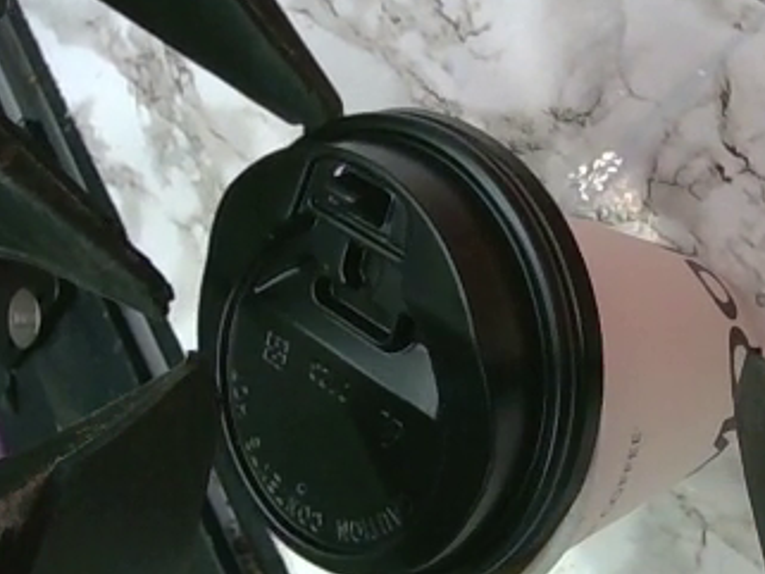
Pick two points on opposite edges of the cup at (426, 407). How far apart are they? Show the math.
Physical span ~ 7.6 cm
Endpoints: (329, 570), (551, 201)
Span in the image = sqrt((551 - 329)**2 + (570 - 201)**2) = 431 px
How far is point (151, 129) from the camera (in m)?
0.425
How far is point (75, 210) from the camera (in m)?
0.154
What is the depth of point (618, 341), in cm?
16.7
